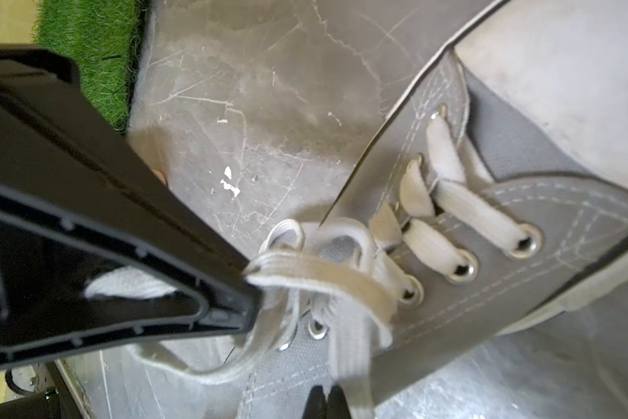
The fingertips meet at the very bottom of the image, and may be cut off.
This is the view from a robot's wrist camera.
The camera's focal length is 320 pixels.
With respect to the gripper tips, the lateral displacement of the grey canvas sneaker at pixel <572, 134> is 6.2 cm to the right.
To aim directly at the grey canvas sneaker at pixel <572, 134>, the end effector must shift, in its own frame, up.
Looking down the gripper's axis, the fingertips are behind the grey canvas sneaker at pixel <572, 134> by 1.8 cm.
